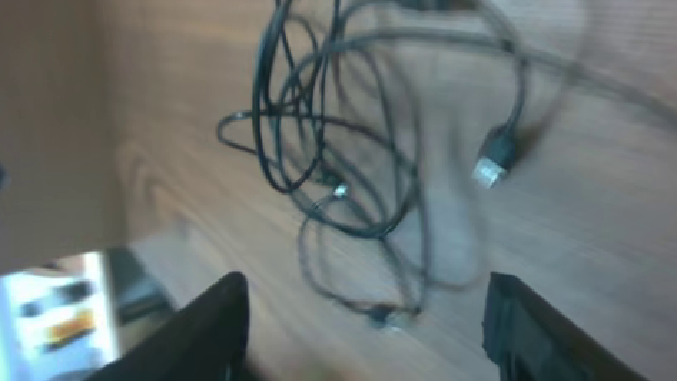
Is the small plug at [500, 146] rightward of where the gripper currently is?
yes
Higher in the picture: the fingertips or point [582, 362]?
the fingertips
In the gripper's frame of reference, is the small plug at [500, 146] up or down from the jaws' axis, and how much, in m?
down by 0.027
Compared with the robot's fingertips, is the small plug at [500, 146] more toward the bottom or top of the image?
top
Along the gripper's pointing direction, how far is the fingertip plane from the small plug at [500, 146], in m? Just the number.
0.118
